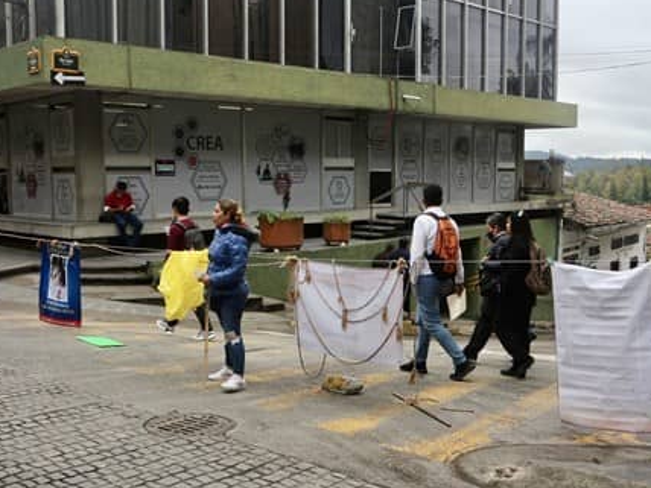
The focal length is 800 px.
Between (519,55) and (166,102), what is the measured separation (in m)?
13.9

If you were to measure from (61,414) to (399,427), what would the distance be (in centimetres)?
278

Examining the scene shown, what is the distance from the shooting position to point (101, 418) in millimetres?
6517

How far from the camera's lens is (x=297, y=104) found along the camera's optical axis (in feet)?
63.1

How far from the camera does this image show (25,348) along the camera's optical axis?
29.7ft

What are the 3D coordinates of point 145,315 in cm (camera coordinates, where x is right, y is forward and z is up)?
(-273, 1220, -109)

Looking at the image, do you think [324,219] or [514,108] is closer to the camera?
[324,219]

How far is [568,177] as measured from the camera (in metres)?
31.2

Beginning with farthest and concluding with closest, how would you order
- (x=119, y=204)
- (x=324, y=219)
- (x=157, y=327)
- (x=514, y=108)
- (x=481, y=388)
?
(x=514, y=108) → (x=324, y=219) → (x=119, y=204) → (x=157, y=327) → (x=481, y=388)

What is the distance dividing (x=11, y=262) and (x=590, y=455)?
41.4 feet

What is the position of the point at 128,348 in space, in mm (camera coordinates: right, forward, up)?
(-2273, 9284, -1215)

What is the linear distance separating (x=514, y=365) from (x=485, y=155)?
19.8 m

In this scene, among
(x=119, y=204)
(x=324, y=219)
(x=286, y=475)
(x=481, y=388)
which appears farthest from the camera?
(x=324, y=219)

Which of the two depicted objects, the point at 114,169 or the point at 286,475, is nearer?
the point at 286,475

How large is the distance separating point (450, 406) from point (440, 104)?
16831mm

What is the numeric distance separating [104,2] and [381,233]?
9108 millimetres

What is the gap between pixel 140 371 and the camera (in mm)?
8178

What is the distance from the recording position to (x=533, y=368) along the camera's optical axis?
900cm

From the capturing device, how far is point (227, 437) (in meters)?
6.11

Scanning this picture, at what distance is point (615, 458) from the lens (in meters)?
5.75

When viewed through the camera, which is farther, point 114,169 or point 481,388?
point 114,169

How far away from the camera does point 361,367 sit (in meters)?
8.67

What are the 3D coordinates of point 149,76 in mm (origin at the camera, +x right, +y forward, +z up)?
(-3413, 15781, 3254)
